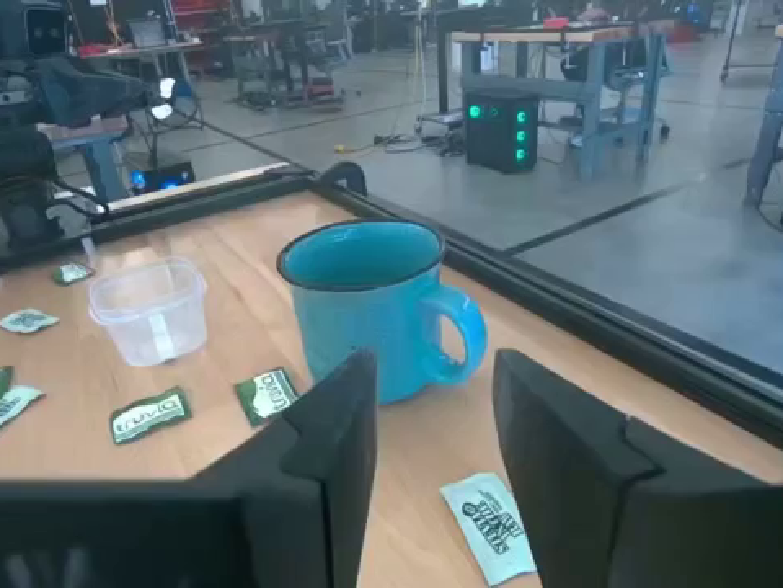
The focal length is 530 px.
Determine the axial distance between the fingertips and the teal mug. about 20 cm
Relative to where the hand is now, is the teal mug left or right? left
